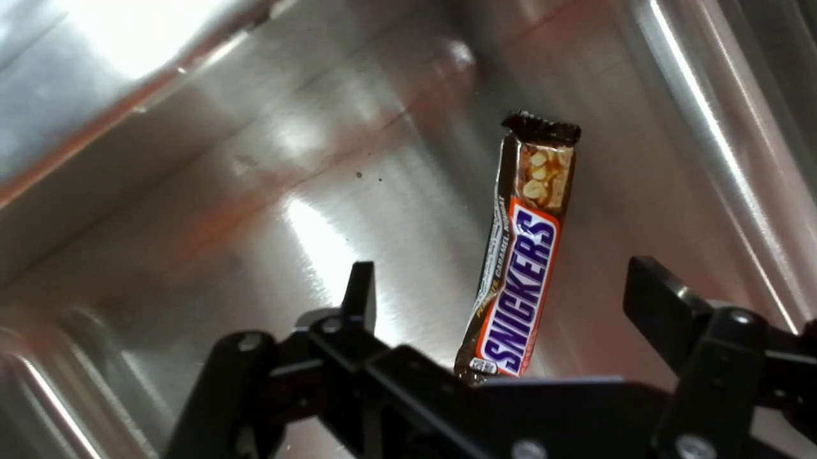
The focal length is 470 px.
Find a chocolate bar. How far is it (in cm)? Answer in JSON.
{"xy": [520, 261], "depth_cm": 20.0}
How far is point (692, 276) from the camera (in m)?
0.210
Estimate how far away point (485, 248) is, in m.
0.225
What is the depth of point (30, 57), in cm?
11.7
